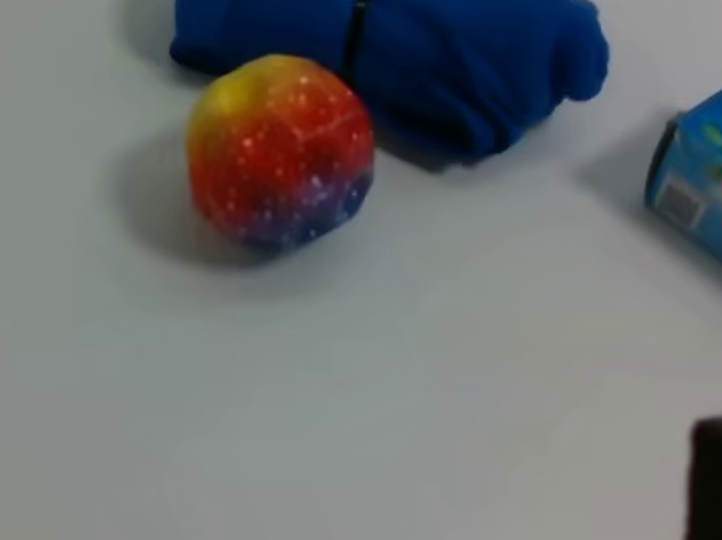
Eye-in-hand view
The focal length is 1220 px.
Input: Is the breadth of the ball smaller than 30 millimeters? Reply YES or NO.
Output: NO
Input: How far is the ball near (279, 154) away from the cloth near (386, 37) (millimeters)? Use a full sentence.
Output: As the crow flies, the ball to the cloth is 77 millimeters.
